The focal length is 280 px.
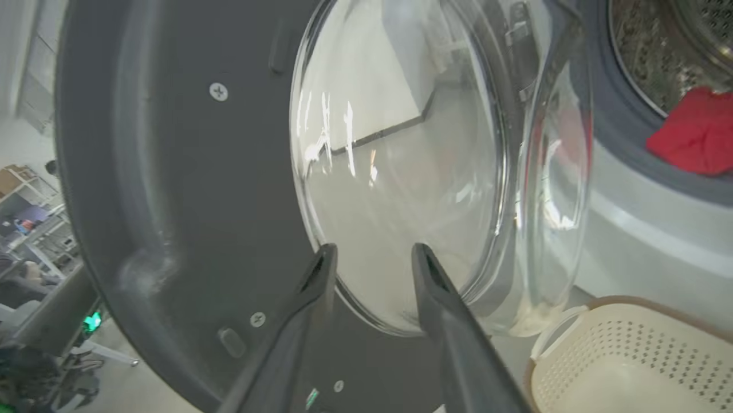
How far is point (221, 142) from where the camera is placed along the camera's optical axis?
137 mm

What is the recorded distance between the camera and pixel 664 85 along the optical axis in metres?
0.292

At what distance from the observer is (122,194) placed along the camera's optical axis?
11.7 cm

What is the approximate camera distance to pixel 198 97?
130mm

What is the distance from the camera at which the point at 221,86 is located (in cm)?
13.5

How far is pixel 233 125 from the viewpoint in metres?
0.141

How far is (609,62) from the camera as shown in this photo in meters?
0.290

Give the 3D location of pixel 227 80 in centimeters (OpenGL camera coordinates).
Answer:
(-6.8, 6.2, -13.7)

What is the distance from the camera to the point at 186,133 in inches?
5.02

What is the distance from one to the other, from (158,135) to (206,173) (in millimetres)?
25

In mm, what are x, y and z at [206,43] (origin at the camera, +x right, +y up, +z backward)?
(-74, 76, -128)

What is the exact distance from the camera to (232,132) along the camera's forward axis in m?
0.141

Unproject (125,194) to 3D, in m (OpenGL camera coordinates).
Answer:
(-0.103, 0.005, -0.118)
